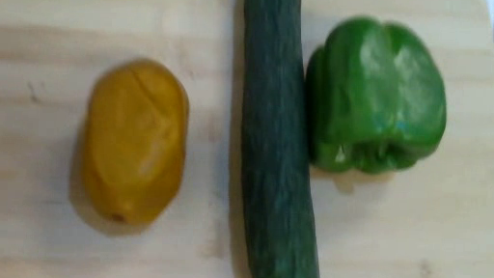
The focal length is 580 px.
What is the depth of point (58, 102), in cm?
34.6
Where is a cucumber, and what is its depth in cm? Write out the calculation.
Location: (278, 210)
Opposite edges: (241, 166), (308, 163)
Apparent size = sqrt((308 - 241)^2 + (166 - 163)^2) = 67 px
Physical size ≈ 3.6 cm
Distance = focal length * physical size / apparent size = 580 * 3.6 / 67 = 31.2 cm
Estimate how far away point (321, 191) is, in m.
0.351
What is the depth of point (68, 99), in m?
0.347
